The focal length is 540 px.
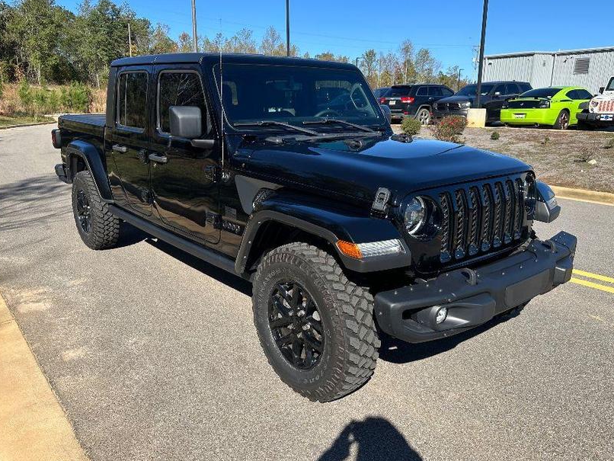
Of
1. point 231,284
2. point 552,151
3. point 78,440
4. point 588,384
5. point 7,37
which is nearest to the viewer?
point 78,440

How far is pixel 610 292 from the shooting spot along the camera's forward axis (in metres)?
4.73

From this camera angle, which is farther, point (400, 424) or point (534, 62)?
point (534, 62)

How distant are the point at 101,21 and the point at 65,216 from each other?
6871cm

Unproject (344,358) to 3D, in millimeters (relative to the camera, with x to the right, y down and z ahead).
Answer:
(198, 672, 2799)

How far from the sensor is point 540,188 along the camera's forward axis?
3812 millimetres

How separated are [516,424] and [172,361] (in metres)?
2.15

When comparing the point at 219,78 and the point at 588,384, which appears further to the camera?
the point at 219,78

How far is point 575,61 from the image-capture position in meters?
34.5

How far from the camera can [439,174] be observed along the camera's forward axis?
3021 millimetres

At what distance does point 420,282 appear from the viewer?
2.89 meters

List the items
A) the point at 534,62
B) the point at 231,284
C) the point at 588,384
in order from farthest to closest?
the point at 534,62, the point at 231,284, the point at 588,384

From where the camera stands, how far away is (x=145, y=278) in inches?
200

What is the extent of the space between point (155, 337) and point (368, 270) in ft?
6.58

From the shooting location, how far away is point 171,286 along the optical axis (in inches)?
193

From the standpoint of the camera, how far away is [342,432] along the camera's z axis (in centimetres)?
283

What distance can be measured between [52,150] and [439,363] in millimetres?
14825

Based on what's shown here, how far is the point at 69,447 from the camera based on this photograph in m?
2.68

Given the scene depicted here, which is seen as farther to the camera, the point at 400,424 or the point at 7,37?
the point at 7,37

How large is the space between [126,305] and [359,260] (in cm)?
261

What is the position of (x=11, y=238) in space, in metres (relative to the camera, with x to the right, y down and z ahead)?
(-3.55, 0.09, 6.43)

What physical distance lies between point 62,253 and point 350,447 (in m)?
4.33

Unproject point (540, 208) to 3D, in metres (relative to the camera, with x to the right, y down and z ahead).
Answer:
(1.61, -0.15, 3.71)
